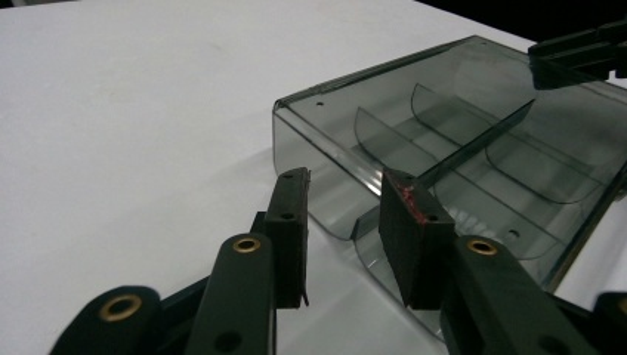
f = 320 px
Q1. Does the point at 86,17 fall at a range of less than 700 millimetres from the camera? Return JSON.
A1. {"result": true}

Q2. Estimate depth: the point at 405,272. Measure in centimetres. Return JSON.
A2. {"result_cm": 8.0}

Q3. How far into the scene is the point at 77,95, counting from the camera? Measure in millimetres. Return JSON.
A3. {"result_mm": 218}

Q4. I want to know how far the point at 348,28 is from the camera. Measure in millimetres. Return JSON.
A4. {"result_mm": 358}

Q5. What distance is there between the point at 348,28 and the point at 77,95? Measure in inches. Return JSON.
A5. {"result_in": 10.6}

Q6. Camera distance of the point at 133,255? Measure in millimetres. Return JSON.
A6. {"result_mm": 141}

